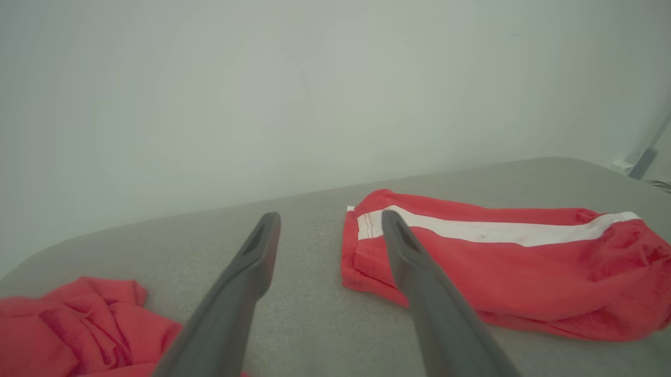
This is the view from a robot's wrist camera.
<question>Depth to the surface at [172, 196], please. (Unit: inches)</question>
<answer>21.2 inches</answer>
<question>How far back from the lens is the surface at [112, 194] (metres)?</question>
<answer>0.499 metres</answer>
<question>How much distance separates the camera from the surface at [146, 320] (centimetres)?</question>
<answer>19.5 centimetres</answer>
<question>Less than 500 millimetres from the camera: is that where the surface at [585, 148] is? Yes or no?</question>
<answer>no</answer>
